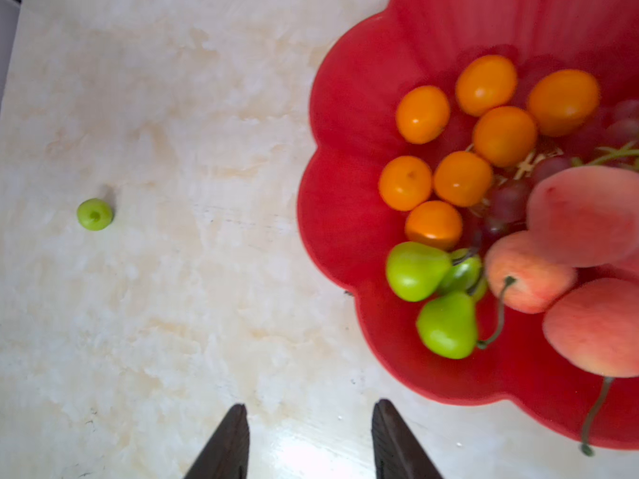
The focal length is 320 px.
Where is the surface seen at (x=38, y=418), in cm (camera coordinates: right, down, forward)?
(-31.7, 18.9, 34.9)

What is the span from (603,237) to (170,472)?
13.71 inches

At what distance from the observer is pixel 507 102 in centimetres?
19.3

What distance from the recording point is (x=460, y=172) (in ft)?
0.616

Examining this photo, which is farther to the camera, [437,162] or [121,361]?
[121,361]

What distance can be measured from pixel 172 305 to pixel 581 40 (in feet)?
1.150

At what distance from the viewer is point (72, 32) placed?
385 millimetres

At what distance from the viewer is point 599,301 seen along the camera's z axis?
145mm

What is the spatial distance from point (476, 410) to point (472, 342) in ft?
0.216

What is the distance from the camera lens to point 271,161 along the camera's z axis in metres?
0.269

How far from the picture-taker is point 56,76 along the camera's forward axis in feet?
1.278

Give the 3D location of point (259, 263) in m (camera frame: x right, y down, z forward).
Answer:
(-0.051, 0.019, 0.265)

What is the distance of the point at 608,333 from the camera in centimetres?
13.8

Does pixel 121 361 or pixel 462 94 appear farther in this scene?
pixel 121 361

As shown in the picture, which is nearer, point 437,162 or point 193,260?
point 437,162

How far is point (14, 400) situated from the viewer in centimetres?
36.7

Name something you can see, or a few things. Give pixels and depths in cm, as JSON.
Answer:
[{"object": "red flower-shaped fruit bowl", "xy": [351, 115], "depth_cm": 21.1}]

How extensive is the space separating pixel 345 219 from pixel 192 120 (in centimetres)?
19.5
